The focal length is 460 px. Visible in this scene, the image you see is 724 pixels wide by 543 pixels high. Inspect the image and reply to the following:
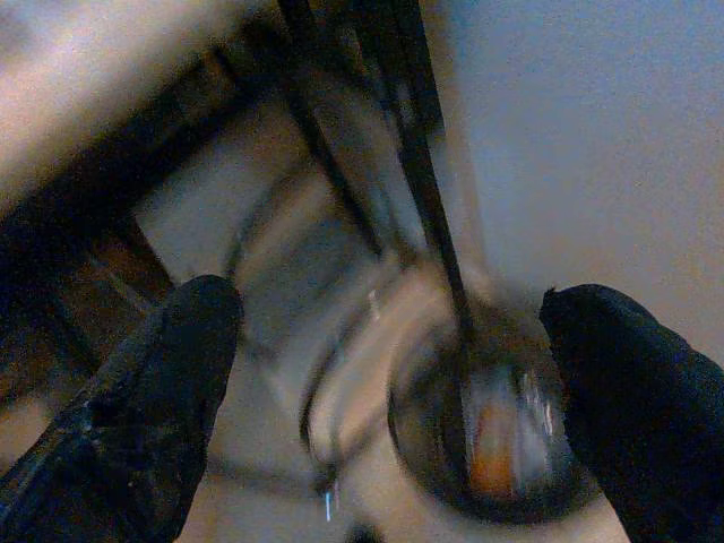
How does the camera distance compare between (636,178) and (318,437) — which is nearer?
(636,178)

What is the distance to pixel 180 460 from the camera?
0.225ft

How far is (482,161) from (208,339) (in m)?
0.429

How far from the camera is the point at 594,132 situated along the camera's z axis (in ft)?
1.021

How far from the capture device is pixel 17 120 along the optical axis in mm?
158

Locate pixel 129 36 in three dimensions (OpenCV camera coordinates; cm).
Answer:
(-8.3, -8.2, 16.2)

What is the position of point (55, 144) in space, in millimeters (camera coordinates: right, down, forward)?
(-115, -46, 172)

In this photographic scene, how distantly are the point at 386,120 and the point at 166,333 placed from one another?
30.8 cm

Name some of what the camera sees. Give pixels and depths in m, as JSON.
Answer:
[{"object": "blurred bin", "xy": [498, 441], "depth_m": 0.648}]

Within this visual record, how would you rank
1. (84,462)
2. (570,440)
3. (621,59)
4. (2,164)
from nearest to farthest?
(84,462) < (570,440) < (2,164) < (621,59)

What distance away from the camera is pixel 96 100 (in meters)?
0.170

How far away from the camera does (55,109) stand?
6.40 inches

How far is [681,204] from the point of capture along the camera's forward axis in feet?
0.976

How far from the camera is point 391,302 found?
83.8 centimetres

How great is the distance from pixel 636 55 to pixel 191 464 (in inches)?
11.11

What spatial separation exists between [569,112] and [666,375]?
29.3 cm

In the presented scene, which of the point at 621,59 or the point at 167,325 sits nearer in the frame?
the point at 167,325

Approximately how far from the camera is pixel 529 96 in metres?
0.334
